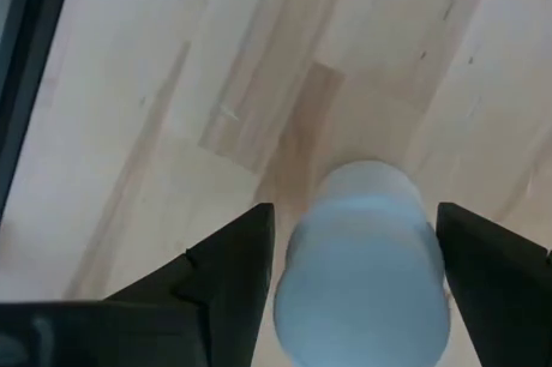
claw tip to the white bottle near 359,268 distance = 0.029m.
